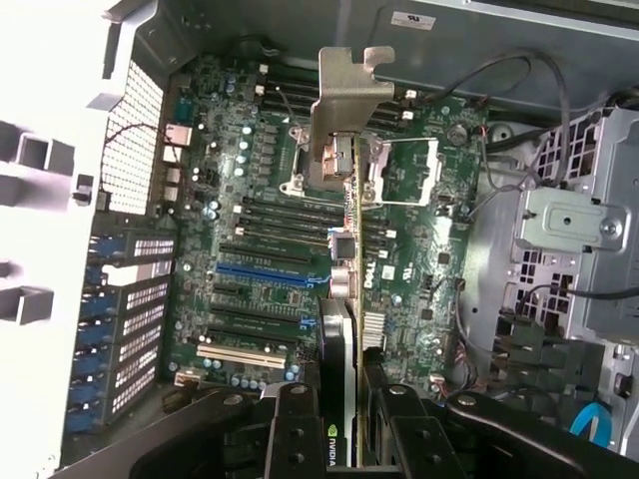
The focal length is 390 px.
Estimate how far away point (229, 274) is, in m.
0.387
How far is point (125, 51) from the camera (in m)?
0.252
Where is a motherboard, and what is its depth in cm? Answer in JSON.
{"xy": [256, 210], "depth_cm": 38.4}
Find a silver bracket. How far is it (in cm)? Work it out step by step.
Position in the image: (560, 220)
Edge pixels: (519, 215), (625, 227)
Size in the image = √((625 - 519)² + (227 - 215)²) = 107 px
Actual size ≈ 9.0 cm
Depth = focal length × actual size / size in the image = 390 × 9.0 / 107 = 32.8 cm
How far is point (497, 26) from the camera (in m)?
0.269
